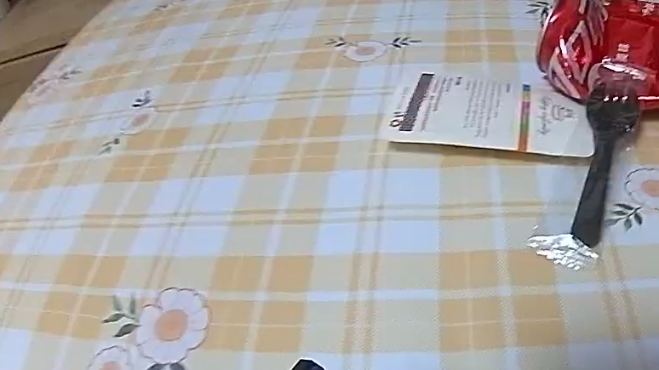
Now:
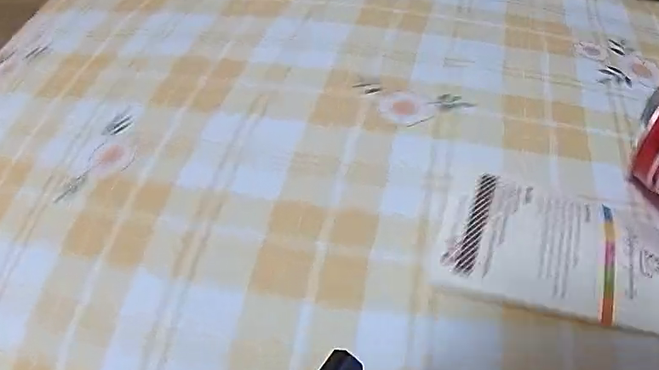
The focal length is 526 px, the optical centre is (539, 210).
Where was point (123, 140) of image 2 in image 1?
[149, 108]
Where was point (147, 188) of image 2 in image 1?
[170, 131]
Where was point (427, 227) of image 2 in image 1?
[383, 117]
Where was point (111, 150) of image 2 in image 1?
[140, 115]
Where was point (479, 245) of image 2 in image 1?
[419, 112]
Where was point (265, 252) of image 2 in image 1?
[260, 150]
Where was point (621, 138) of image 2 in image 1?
hidden
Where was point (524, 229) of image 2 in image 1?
[454, 100]
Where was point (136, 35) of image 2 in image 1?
[151, 45]
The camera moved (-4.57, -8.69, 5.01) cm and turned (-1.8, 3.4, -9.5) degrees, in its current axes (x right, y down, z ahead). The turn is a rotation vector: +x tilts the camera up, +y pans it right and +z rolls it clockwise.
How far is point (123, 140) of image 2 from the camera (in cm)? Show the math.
Match in image 1: (149, 108)
Lens distortion: too large to triangulate
Depth ≈ 21.8 cm
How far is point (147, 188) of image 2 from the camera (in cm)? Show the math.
Match in image 1: (170, 131)
Lens distortion: too large to triangulate
Depth ≈ 20.5 cm
